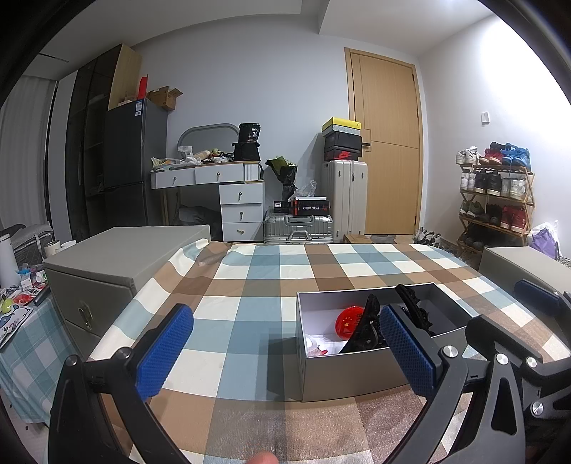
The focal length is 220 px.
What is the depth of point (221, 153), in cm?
169.1
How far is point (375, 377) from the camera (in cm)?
15.3
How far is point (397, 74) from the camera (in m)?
1.708
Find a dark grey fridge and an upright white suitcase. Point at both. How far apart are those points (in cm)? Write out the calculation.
Dark grey fridge: at (131, 160), depth ≈ 143.7 cm
Upright white suitcase: at (344, 200), depth ≈ 163.6 cm
Gap in the image plane ≈ 180.9 cm
Depth gap = 163.6 - 143.7 = 19.9 cm
Straight-line distance = √(gap in the image plane² + depth gap²) = √(180.9² + 19.9²) = 182.0 cm
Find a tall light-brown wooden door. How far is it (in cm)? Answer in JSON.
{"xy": [387, 142], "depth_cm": 198.0}
